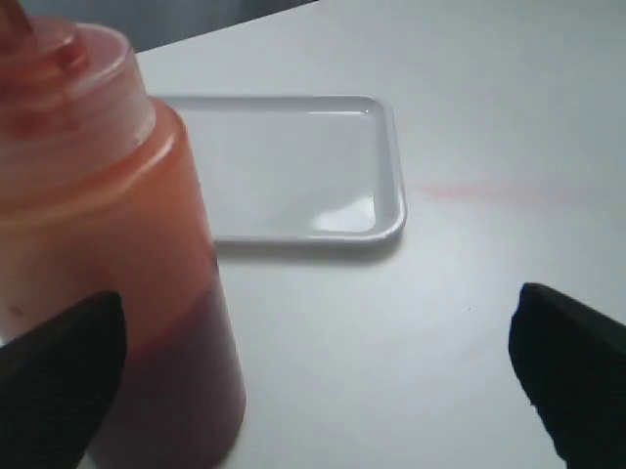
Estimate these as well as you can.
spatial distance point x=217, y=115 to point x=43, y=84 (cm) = 34.1
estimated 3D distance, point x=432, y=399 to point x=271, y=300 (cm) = 10.2
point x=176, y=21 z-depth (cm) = 113.7
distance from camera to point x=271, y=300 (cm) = 27.9
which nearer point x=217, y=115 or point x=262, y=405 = point x=262, y=405
